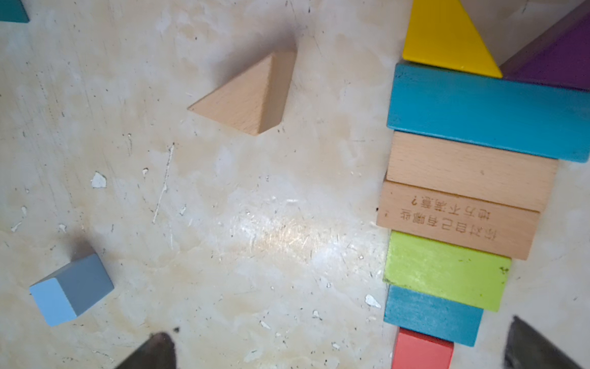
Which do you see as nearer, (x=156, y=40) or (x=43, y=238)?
(x=156, y=40)

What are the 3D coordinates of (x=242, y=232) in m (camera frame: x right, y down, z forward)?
(-0.031, 0.028, 0.229)

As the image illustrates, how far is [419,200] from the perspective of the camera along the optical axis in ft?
0.55

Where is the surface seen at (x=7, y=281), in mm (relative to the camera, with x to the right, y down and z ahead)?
(-233, 73, 328)

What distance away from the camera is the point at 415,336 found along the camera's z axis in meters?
0.19

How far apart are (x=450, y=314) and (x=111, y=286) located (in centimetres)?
24.2

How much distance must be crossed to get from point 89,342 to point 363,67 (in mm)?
302

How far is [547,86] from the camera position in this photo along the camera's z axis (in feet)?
0.43

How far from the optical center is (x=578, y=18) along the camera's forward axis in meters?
0.12

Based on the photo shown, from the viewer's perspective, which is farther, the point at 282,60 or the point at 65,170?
the point at 65,170

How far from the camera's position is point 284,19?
0.588 ft

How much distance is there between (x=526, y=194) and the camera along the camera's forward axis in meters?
0.15

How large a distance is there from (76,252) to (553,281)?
322 millimetres

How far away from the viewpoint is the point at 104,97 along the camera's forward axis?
0.775 ft

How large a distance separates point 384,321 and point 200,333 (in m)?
0.14

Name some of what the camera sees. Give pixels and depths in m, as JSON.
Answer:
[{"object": "yellow wedge", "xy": [444, 24], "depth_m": 0.127}]

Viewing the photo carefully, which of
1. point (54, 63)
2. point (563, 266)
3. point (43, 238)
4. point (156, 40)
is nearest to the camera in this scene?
point (563, 266)

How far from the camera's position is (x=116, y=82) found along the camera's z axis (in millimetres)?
230
